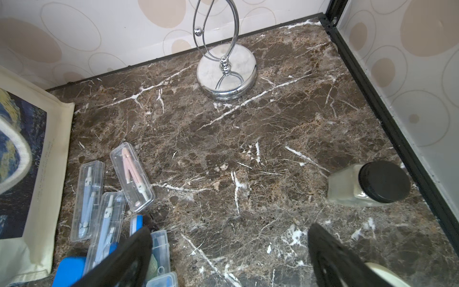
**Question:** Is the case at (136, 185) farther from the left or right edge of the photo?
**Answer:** right

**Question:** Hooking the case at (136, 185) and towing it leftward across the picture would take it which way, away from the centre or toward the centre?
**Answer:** away from the centre

